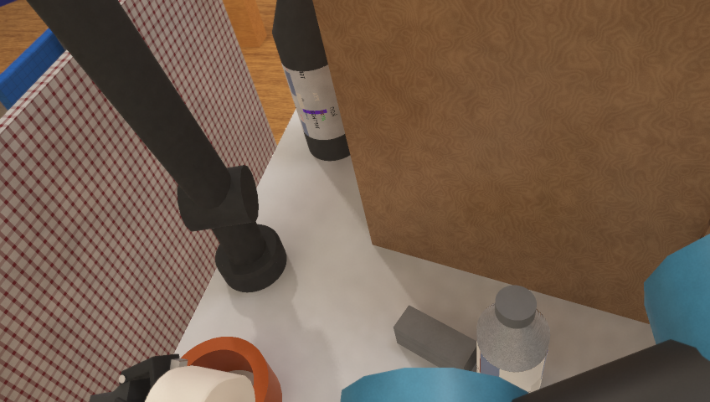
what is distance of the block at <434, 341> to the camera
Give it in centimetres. Approximately 53 cm.
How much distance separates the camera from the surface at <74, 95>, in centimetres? Around 73 cm.
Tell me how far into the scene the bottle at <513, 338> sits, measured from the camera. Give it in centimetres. Estimated at 42 cm.
